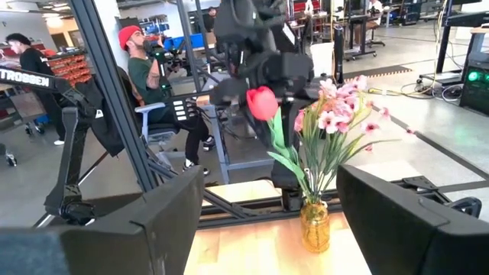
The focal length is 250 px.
Which wording, farther from or closer to, turns 'the gold vase at pixel [315, 217] is ___ the lens than the red rosebud at pixel [260, 96]' into an incorrect statement?
Answer:
Closer to
Printing this photo line by line beginning at the top, would the red rosebud at pixel [260, 96] start printing later than the gold vase at pixel [315, 217]?
Answer:
No
